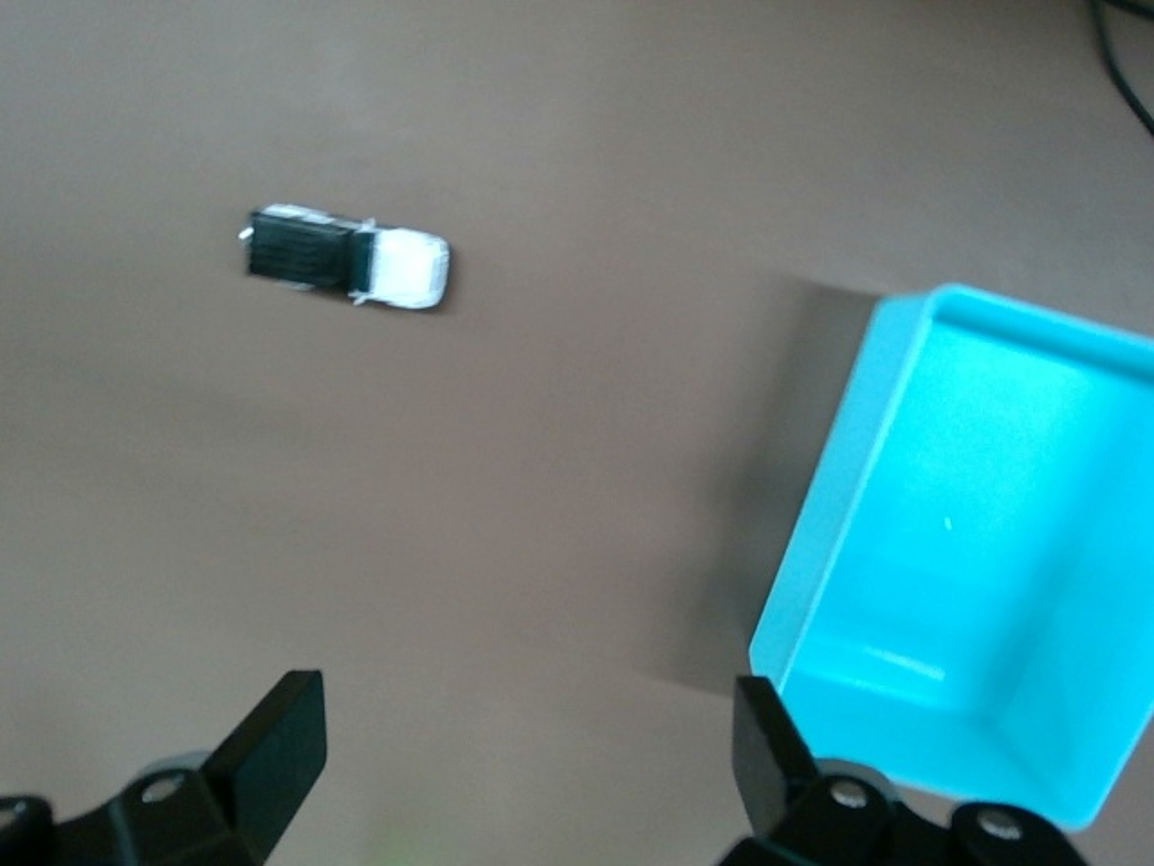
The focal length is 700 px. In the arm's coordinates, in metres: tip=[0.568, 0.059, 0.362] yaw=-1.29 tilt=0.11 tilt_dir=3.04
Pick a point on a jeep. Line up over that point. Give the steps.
Jeep: pixel (347, 262)
Spot straight below the gripper: (581, 410)
Offset right in the picture ≈ -0.150 m
Offset up in the picture ≈ 0.108 m
Picture right, in the arm's axes = (cos(yaw), sin(yaw)) = (cos(-1.29), sin(-1.29)) = (0.277, -0.961)
Picture up, in the arm's axes = (-sin(yaw), cos(yaw)) = (0.961, 0.277)
Move = offset right × picture right + offset up × picture up = -0.150 × (0.277, -0.961) + 0.108 × (0.961, 0.277) = (0.062, 0.174) m
Target = tip + move = (0.568, 0.059) + (0.062, 0.174) = (0.630, 0.233) m
Distance to move = √(0.062² + 0.174²) = 0.185 m
Lined up to begin with (within 0.02 m)? 0.185 ≥ 0.02, so no
